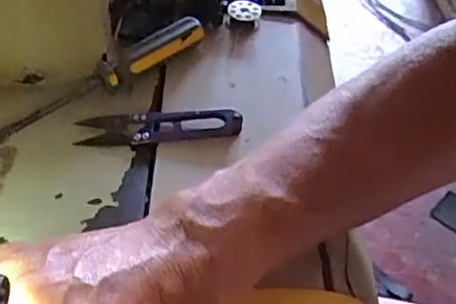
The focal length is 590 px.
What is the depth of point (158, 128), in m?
0.363
